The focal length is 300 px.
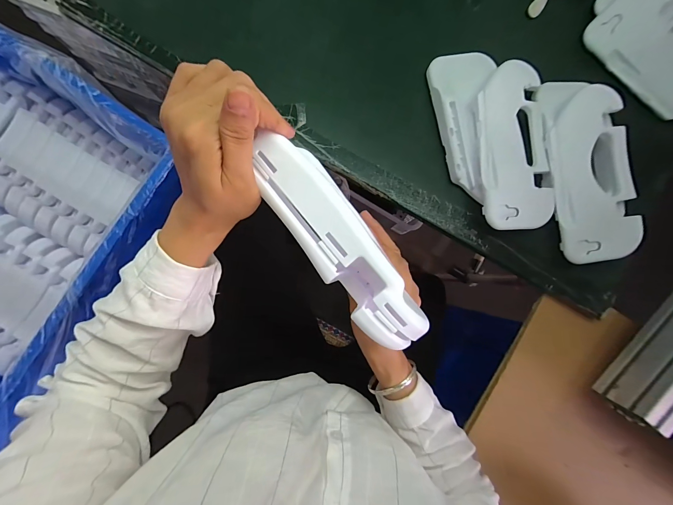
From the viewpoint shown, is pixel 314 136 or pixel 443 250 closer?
pixel 314 136

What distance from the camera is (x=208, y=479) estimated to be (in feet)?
0.659

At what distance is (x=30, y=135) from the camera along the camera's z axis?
2.151ft

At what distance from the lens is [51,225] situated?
63.0 cm

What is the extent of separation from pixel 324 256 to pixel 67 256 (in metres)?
0.718

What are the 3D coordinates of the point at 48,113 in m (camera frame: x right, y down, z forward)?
(-0.640, -0.309, 0.668)

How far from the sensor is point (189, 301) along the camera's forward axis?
26.7 cm

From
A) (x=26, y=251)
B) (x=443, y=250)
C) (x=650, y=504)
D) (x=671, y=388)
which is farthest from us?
(x=443, y=250)

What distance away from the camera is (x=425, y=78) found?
51.2 cm

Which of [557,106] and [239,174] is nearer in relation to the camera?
[239,174]

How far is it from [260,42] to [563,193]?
1.864 ft

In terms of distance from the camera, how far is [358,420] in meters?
0.291

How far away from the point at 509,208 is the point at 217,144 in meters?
0.443

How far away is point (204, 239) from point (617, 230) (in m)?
0.612

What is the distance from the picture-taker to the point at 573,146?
479 mm

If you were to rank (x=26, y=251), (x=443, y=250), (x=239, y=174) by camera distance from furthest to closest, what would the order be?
(x=443, y=250), (x=26, y=251), (x=239, y=174)

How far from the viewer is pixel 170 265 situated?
0.776 feet

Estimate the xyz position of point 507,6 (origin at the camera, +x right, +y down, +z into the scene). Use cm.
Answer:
(30.6, -44.0, 53.8)

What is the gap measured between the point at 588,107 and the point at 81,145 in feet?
3.213

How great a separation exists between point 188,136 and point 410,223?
3.043 feet

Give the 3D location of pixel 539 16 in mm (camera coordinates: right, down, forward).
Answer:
(366, -425, 543)

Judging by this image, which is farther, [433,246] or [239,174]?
[433,246]

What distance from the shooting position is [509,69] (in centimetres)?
49.0
